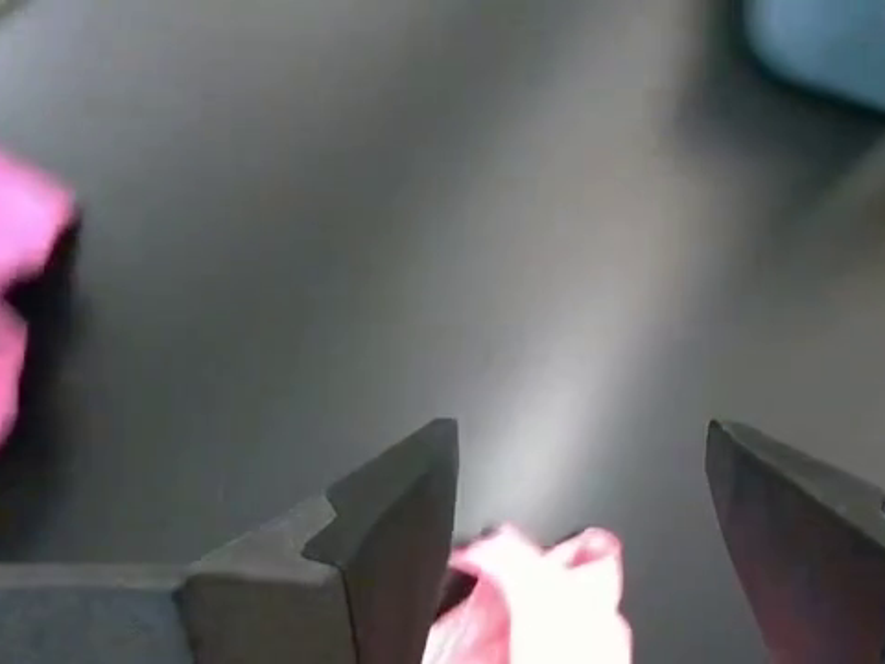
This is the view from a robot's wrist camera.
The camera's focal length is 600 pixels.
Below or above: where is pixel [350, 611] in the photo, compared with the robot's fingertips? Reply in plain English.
Pixel [350, 611] appears below the robot's fingertips in the photo.
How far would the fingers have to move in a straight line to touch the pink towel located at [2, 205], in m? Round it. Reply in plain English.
About 0.29 metres from the pink towel located at [2, 205].
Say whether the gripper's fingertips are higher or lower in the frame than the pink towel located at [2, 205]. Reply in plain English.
The gripper's fingertips are lower in the frame.
